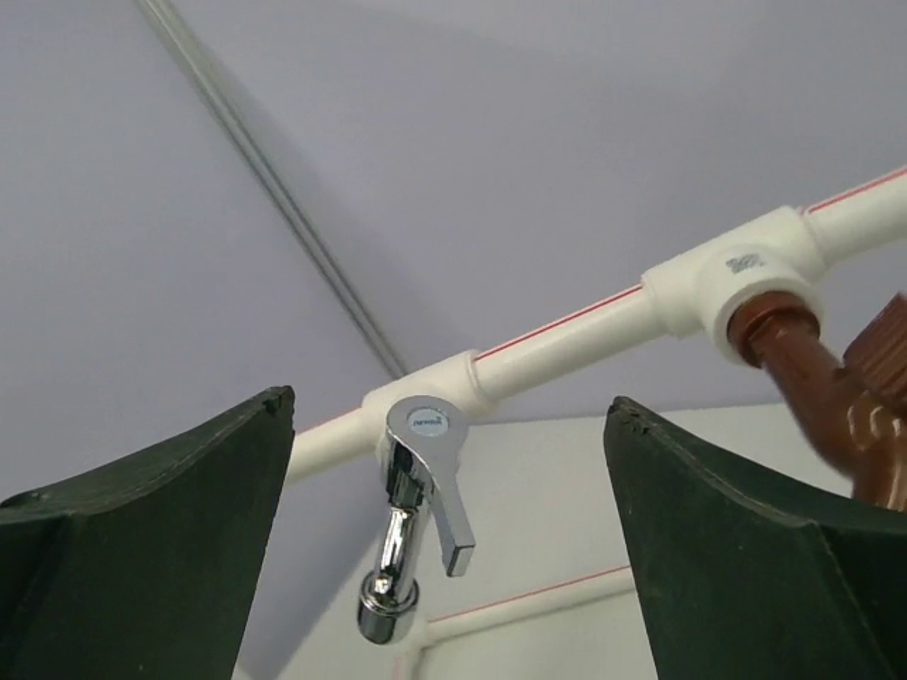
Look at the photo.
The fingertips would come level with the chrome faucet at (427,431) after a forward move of 1.8 cm.
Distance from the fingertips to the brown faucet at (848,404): 10.5 cm.
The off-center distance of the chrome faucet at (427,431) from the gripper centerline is 0.7 cm to the left.
